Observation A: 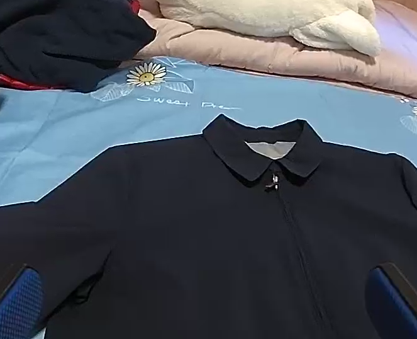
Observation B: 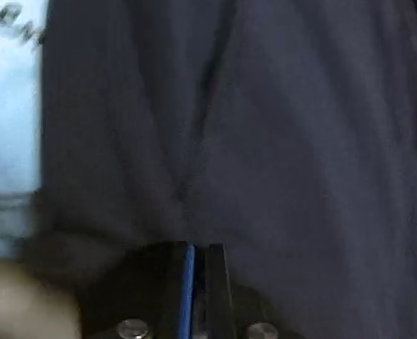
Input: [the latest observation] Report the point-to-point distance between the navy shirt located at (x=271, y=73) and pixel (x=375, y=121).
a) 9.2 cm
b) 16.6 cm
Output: a
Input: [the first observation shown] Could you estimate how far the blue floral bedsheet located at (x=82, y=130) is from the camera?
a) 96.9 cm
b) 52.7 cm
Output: b
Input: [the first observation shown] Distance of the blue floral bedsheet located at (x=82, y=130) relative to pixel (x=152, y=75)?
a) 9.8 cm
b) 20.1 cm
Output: b
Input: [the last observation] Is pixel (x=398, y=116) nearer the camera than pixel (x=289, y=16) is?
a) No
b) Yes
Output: a
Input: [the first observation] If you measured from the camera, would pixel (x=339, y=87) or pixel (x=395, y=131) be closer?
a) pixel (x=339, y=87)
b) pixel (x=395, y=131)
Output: b
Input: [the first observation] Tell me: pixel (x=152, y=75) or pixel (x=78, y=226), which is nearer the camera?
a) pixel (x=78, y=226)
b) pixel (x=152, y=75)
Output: a
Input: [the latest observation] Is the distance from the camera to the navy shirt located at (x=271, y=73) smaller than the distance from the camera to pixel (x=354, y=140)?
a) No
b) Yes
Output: b
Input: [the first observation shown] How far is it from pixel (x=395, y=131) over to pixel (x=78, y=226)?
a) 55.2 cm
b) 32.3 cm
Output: a
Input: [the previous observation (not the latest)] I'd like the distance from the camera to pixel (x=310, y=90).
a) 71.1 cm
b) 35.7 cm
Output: a
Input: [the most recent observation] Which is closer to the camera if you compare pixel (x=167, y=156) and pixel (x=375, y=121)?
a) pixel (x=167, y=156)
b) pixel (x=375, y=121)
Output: a
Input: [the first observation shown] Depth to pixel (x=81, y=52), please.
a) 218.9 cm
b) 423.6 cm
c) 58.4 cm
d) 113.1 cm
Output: c
